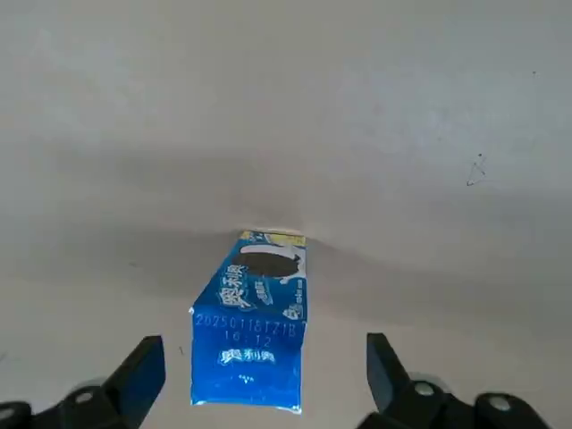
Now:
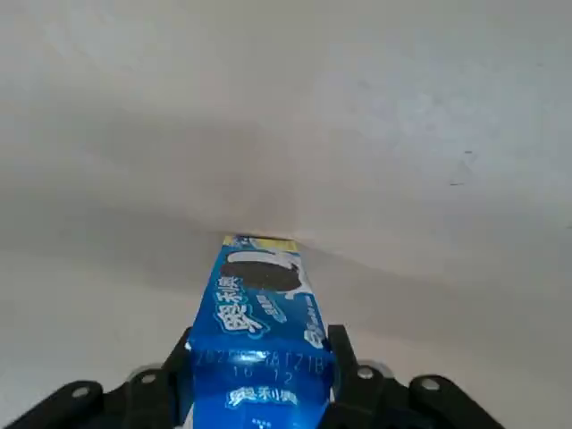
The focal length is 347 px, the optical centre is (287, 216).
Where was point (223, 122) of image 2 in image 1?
[263, 154]
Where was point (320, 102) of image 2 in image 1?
[344, 127]
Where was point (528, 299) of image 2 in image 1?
[555, 281]
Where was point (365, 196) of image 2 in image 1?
[392, 203]
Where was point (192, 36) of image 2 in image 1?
[230, 86]
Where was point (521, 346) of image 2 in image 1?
[555, 326]
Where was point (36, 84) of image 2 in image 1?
[105, 141]
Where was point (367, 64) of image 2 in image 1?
[381, 91]
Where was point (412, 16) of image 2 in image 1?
[415, 46]
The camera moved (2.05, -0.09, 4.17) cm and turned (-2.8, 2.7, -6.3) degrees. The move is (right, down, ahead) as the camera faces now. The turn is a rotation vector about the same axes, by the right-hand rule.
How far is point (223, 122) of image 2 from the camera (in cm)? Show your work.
Match in image 1: (263, 154)
Lens distortion: small
Corrected for the turn = (263, 154) rotated by (2.8, -2.7, 6.3) degrees = (254, 133)
Disparity in x = 254 - 223 = 31 px
Pixels from centre = 254 - 287 = -33 px
Depth = (focal length * move right - pixels from centre * move ahead) / disparity = (347 * 2.05 - (-33) * 4.17) / 31 = (711.35 - (-137.61)) / 31 = 848.96 / 31 = 27.4 cm
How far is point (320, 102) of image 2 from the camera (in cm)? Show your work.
Match in image 1: (344, 127)
Lens distortion: small
Corrected for the turn = (344, 127) rotated by (2.8, -2.7, 6.3) degrees = (338, 115)
Disparity in x = 338 - 320 = 18 px
Pixels from centre = 338 - 287 = 51 px
Depth = (focal length * move right - pixels from centre * move ahead) / disparity = (347 * 2.05 - 51 * 4.17) / 18 = (711.35 - 212.67) / 18 = 498.68 / 18 = 27.7 cm
